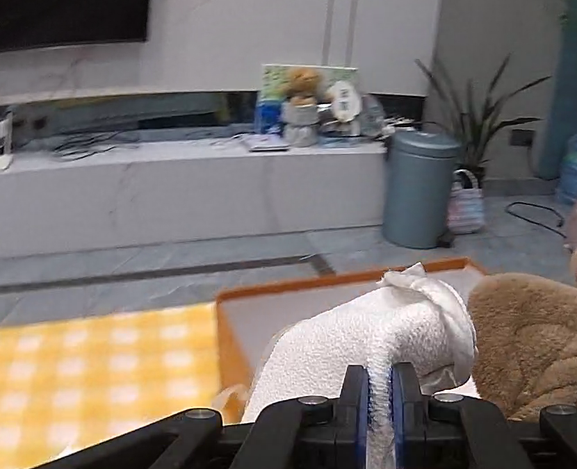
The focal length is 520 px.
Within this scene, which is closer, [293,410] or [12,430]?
[293,410]

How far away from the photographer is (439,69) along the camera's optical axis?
2.095 meters

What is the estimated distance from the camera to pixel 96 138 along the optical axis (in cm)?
183.9

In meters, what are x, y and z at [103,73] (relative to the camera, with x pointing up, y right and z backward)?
(0.579, -0.688, -1.743)

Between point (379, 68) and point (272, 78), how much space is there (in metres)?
0.456

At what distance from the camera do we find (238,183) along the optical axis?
1.799 meters

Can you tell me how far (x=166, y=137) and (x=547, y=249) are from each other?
1.553m

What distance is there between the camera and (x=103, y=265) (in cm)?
164.5

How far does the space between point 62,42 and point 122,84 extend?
0.293 metres

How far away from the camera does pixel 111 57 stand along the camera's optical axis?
173.0 cm

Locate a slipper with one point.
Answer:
(356, 345)

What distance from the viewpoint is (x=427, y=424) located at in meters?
0.095

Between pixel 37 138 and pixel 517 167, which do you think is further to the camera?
pixel 517 167

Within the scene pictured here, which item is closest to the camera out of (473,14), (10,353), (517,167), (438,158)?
(10,353)

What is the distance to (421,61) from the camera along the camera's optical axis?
2.059 metres

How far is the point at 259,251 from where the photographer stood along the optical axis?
5.839ft

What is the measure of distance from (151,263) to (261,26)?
3.089ft

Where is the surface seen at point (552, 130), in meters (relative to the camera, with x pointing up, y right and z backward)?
(0.550, 1.333, -2.373)
